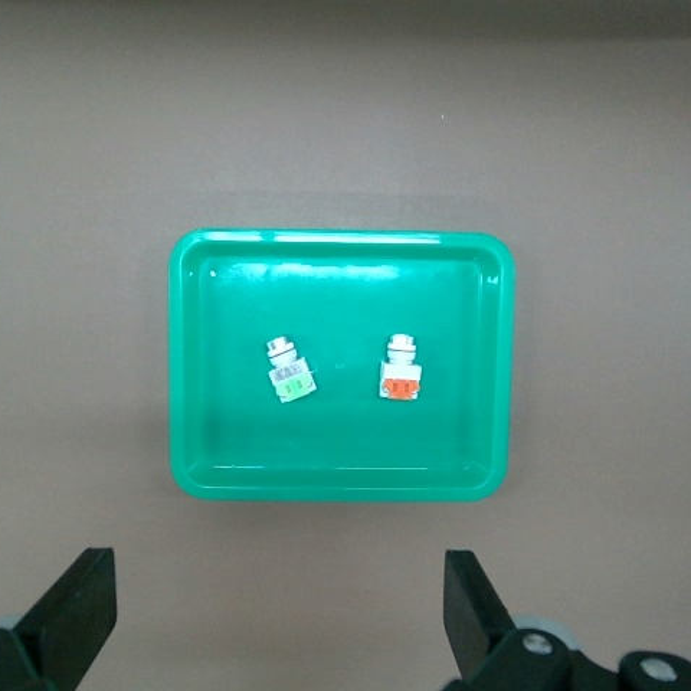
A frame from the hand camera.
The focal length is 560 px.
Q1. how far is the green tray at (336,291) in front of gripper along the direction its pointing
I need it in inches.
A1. 15.9 inches along the approach axis.

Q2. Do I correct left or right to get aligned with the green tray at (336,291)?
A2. From what I can see, right.

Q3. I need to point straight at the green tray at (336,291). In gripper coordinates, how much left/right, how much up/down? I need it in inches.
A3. The gripper should go 1.1 inches right and 3.5 inches up.

